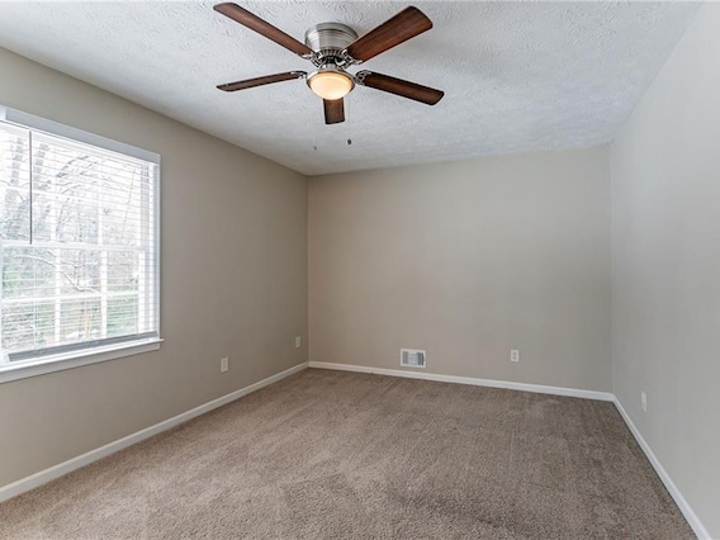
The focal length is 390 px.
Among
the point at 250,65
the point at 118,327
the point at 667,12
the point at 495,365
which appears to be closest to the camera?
the point at 667,12

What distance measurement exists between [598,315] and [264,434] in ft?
10.7

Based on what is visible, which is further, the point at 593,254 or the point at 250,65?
the point at 593,254

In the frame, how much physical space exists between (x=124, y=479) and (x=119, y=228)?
1.65m

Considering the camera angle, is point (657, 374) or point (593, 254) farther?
point (593, 254)

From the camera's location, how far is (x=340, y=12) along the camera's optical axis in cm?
181

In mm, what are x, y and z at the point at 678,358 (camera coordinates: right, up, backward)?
(1708, -472, -2055)

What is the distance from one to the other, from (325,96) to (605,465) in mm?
2804

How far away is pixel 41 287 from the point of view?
2356 millimetres

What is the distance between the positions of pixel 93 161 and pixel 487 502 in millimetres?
3236

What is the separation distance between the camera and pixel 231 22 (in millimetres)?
1914

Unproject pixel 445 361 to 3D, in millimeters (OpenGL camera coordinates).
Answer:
(973, -1042, -4389)

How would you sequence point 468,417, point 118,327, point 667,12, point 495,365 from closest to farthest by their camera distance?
point 667,12
point 118,327
point 468,417
point 495,365

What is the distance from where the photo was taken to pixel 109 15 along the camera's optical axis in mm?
1895

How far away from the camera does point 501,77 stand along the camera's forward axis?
244 centimetres

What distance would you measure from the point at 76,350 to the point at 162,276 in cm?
77

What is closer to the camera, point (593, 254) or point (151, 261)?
point (151, 261)

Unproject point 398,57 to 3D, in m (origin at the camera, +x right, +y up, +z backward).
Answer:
(0.22, 1.22, -2.22)

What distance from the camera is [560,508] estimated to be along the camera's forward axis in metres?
2.04

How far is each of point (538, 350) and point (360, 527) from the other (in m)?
2.81

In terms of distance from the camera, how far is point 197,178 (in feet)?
11.1

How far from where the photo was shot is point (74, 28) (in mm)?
2003

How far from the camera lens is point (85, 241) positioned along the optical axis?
2.59 meters
